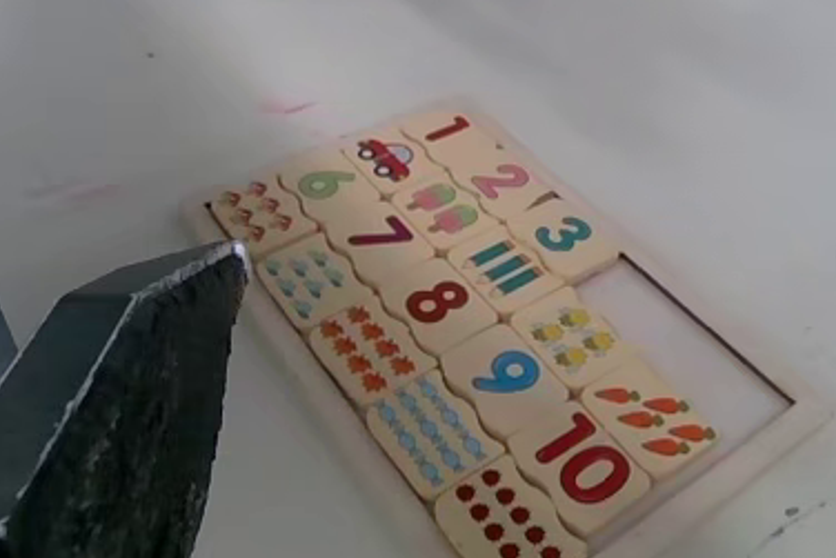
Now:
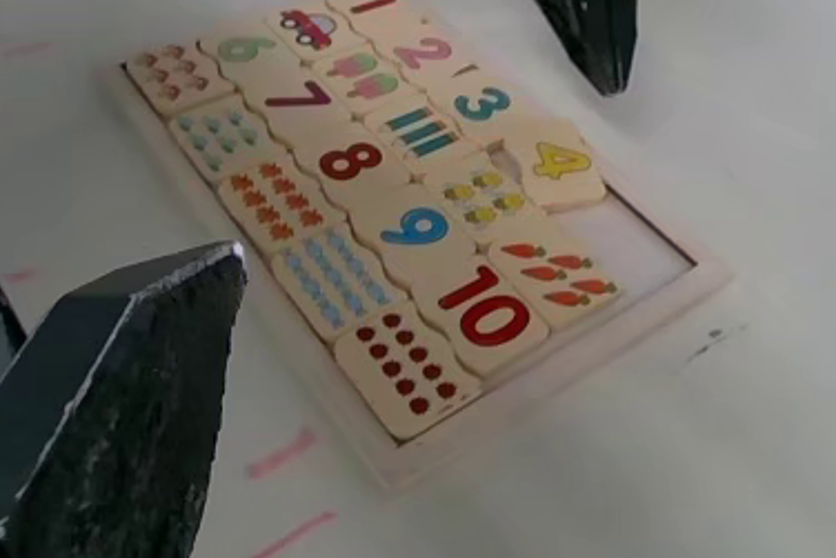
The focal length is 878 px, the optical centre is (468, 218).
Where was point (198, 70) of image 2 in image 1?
[281, 207]
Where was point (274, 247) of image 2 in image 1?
[368, 399]
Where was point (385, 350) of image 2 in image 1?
[486, 510]
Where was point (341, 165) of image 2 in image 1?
[428, 306]
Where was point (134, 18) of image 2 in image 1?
[222, 151]
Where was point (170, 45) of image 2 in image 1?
[252, 182]
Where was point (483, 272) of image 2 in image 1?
[579, 420]
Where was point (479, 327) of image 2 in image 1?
[579, 482]
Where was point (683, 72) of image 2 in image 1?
[768, 195]
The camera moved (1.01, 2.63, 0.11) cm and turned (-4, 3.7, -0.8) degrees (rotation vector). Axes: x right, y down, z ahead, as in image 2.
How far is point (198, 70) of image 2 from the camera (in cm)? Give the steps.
In image 1: (281, 207)
Lens distortion: small
Without the rotation = (281, 207) rotated by (4, -3.7, 0.8) degrees = (221, 142)
Shift in y = 142 − 70 = 72 px
Pixels from centre = 142 − 218 = -76 px
Depth = (focal length × move down − pixels from centre × move ahead) ÷ shift = (878 × 2.63 − (-76) × 0.11) ÷ 72 = (2309.14 − (-8.36)) ÷ 72 = 2317.5 ÷ 72 = 32.2 cm
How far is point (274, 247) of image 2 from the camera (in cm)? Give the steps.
In image 1: (368, 399)
Lens distortion: small
Without the rotation = (368, 399) rotated by (4, -3.7, 0.8) degrees = (309, 335)
Shift in y = 335 − 247 = 88 px
Pixels from centre = 335 − 218 = 117 px
Depth = (focal length × move down − pixels from centre × move ahead) ÷ shift = (878 × 2.63 − 117 × 0.11) ÷ 88 = (2309.14 − 12.87) ÷ 88 = 2296.27 ÷ 88 = 26.1 cm
